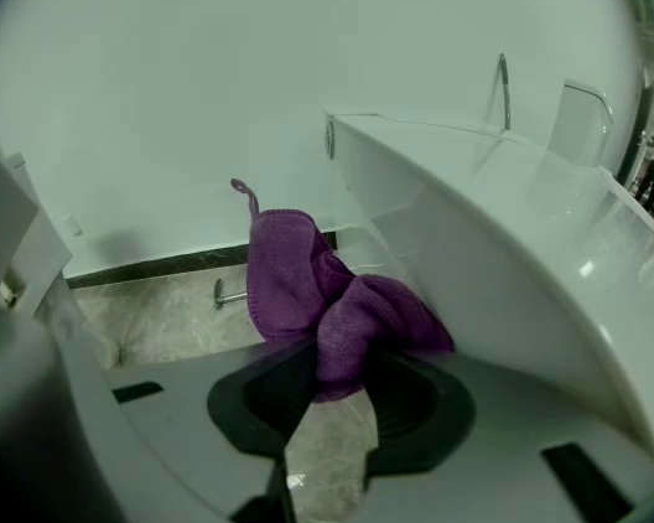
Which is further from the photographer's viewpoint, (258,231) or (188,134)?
(188,134)

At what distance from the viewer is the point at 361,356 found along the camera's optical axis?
100 mm

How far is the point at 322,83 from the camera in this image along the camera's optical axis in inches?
14.66

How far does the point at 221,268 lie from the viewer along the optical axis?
738 millimetres

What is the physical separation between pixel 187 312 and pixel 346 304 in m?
0.720

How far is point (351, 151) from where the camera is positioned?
0.517ft

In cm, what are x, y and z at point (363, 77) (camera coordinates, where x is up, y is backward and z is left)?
(49.7, -36.5, -9.1)

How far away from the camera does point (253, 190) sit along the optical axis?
554mm

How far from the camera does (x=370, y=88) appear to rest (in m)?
0.388

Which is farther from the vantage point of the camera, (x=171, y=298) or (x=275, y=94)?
(x=171, y=298)

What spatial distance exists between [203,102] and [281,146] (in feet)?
0.837

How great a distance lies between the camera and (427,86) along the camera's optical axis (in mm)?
377

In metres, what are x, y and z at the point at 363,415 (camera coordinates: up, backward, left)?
(-0.359, -0.367, -0.078)

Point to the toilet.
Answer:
(538,259)

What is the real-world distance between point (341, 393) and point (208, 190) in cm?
64.6

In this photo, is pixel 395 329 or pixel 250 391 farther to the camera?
pixel 395 329

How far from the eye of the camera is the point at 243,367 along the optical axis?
0.067 metres

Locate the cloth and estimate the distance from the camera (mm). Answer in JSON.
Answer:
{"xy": [312, 296], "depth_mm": 119}

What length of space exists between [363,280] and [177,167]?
0.657 metres
